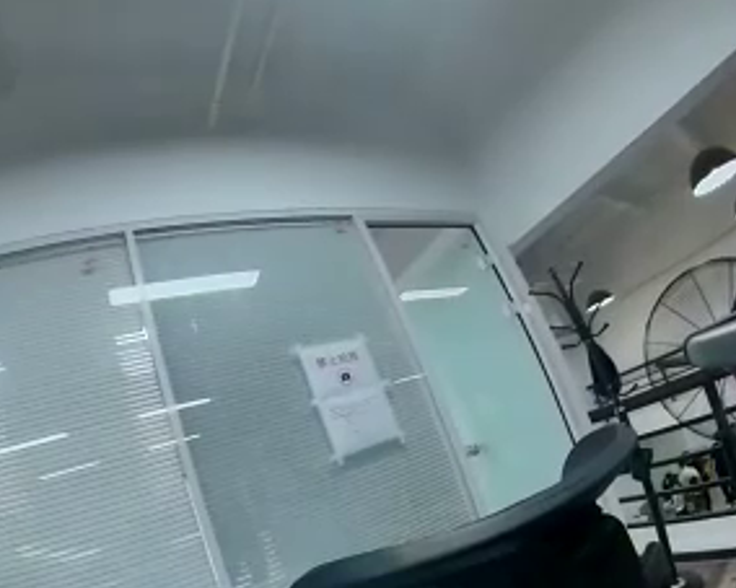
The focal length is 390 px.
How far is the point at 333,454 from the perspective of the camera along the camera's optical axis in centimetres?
127.0

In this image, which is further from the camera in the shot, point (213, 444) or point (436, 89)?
point (436, 89)

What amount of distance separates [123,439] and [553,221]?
2.48m

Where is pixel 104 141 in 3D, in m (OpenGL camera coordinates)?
(-1.091, 0.729, -1.498)

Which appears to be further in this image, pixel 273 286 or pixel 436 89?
pixel 436 89

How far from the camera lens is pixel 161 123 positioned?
1.69 metres

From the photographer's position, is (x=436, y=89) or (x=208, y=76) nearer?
(x=208, y=76)

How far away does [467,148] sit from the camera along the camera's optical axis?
9.450 ft

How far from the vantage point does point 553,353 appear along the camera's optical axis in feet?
7.07

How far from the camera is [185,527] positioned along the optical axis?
3.024 ft

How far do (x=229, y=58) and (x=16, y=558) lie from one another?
226.8 centimetres

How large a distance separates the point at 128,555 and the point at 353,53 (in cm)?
252.1

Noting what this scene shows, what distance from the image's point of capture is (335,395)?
4.573ft

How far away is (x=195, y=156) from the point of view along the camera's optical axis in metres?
1.67

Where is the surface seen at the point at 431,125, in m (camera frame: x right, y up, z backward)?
(0.430, 1.128, -2.671)

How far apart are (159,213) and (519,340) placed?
6.307 feet

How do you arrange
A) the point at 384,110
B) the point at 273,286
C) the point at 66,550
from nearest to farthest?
the point at 66,550
the point at 273,286
the point at 384,110

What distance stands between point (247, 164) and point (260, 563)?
5.414 feet

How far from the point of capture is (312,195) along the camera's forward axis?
184.7 cm

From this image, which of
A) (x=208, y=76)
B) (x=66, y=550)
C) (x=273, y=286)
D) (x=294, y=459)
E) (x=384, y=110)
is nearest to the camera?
(x=66, y=550)

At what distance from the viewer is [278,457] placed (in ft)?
3.86

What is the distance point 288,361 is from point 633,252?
243.2 cm

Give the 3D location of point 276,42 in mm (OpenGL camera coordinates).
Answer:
(-418, 1304, -1913)
